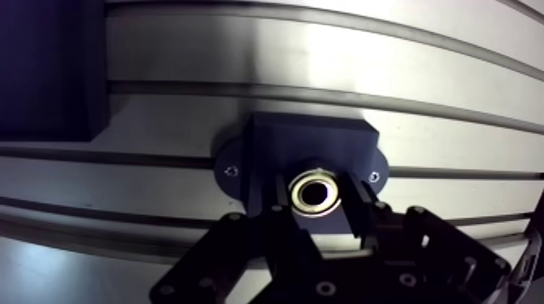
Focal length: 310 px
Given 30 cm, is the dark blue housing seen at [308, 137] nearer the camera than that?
yes
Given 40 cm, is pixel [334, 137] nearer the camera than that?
yes
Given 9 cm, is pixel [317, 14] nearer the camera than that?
no
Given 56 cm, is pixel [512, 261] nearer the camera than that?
yes
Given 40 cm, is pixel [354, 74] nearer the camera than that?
yes
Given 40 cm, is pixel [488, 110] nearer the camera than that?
yes
